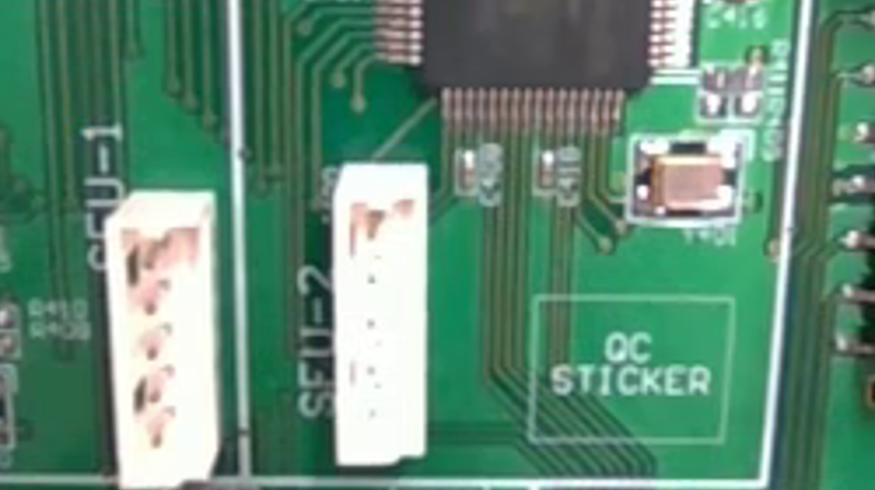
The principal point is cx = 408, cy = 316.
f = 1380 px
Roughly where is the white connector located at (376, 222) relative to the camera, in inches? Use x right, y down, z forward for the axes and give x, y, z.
(-0.1, -0.2, 2.4)
